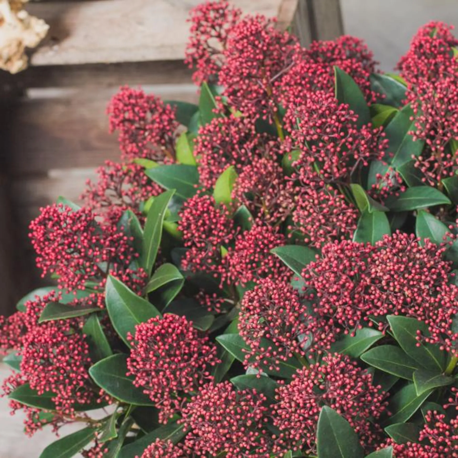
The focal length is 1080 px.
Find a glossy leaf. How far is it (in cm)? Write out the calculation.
Pixel: (154, 229)
Edge pixels: (146, 271), (186, 166)
Size in pixels = sqrt((186 - 146)^2 + (271 - 166)^2) = 112 px
True size ≈ 8.0 cm
Distance from the camera = focal length * true size / size in pixels = 1080 * 8.0 / 112 = 77.1 cm
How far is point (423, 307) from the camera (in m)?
0.660
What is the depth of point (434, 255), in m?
0.666
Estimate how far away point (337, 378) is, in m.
0.647
